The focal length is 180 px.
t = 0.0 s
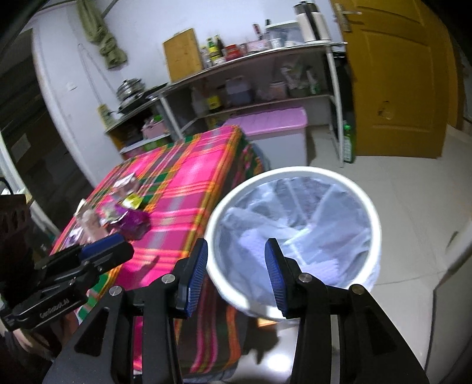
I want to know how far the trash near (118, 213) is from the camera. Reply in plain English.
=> 25.4 centimetres from the camera.
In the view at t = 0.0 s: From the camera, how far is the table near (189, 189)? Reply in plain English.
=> Close to 31.8 centimetres.
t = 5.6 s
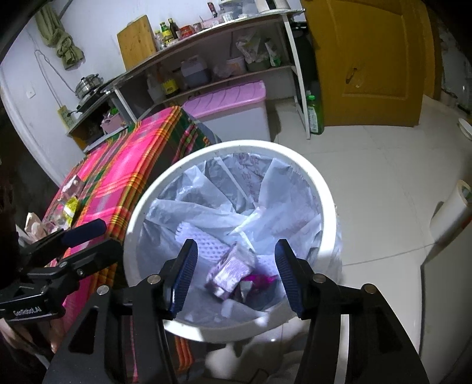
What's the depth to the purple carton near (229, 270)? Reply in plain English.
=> About 22.1 centimetres from the camera.
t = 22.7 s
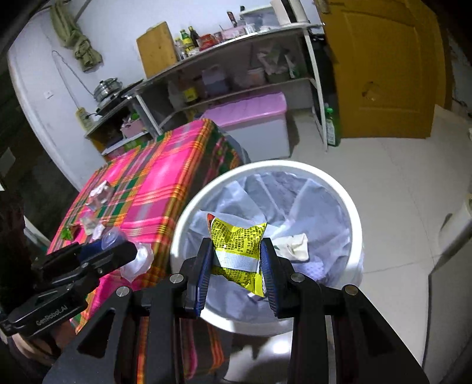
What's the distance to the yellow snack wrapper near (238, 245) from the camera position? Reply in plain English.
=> The yellow snack wrapper near (238, 245) sits about 11.4 centimetres away.
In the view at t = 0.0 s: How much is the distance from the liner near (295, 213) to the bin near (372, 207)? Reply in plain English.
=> It's about 17.4 centimetres.
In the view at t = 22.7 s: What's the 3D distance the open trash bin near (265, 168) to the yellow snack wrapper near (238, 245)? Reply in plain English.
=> It comes to 19.6 centimetres.
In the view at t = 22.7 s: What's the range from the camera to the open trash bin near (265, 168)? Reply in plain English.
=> It's about 28.7 centimetres away.
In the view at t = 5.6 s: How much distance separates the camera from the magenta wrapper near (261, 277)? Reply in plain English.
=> About 22.5 centimetres from the camera.
